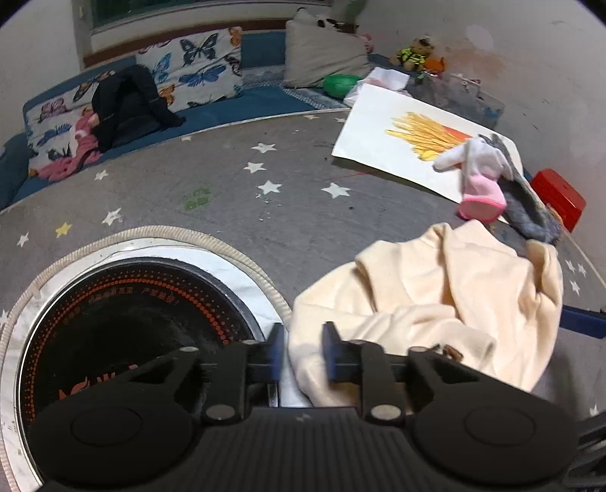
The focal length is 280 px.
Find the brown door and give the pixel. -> No brown door visible
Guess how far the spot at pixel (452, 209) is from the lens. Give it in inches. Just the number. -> 11.5
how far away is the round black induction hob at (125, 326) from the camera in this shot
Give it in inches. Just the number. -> 7.3
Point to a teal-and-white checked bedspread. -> Not in this picture
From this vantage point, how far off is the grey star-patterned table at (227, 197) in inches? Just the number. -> 11.0
